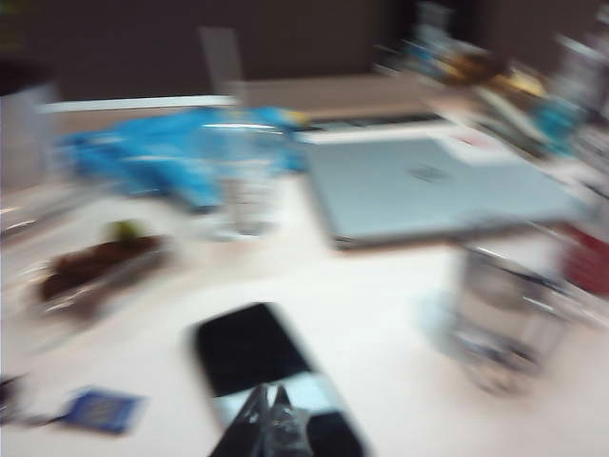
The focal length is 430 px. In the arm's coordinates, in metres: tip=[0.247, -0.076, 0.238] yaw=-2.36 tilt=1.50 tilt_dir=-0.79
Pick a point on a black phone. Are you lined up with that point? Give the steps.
Black phone: pixel (254, 355)
Going straight down, the gripper lands: below the image
Offset right in the image ~ -0.035 m
Offset up in the image ~ 0.179 m
Image right, in the arm's axes = (cos(yaw), sin(yaw)) = (cos(-2.36), sin(-2.36)) = (-0.710, -0.704)
Image up, in the arm's axes = (-sin(yaw), cos(yaw)) = (0.704, -0.710)
Move = offset right * image right + offset up * image up = -0.035 * (-0.710, -0.704) + 0.179 * (0.704, -0.710) = (0.151, -0.102) m
Target = tip + move = (0.247, -0.076) + (0.151, -0.102) = (0.398, -0.178) m
Distance to move = sqrt(0.151**2 + (-0.102)**2) = 0.182 m
Lined up (within 0.02 m)? 0.182 >= 0.02, so no
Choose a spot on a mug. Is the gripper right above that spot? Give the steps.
Mug: pixel (504, 315)
Going straight down, the gripper lands: below the image
Offset right in the image ~ 0.154 m
Offset up in the image ~ 0.182 m
Image right, in the arm's axes = (cos(yaw), sin(yaw)) = (cos(-2.36), sin(-2.36)) = (-0.710, -0.704)
Image up, in the arm's axes = (-sin(yaw), cos(yaw)) = (0.704, -0.710)
Move = offset right * image right + offset up * image up = 0.154 * (-0.710, -0.704) + 0.182 * (0.704, -0.710) = (0.019, -0.238) m
Target = tip + move = (0.247, -0.076) + (0.019, -0.238) = (0.266, -0.314) m
Distance to move = sqrt(0.019**2 + (-0.238)**2) = 0.239 m
Lined up (within 0.02 m)? 0.239 >= 0.02, so no
